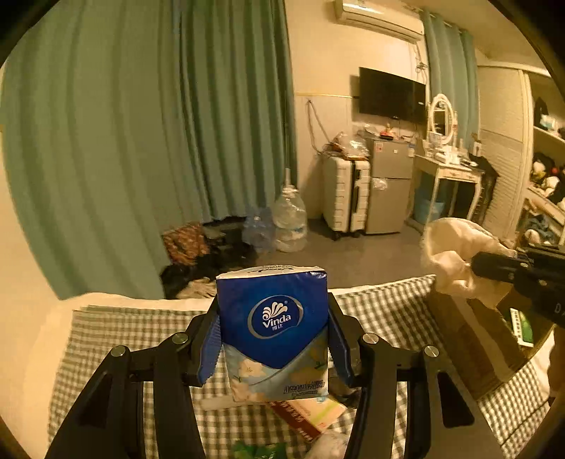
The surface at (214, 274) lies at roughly 1.33 metres from the camera.
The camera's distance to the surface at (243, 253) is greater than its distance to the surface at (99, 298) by 1.10 metres.
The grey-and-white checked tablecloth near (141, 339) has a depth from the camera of 0.34 metres.
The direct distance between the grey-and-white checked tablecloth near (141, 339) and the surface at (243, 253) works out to 1.18 metres.
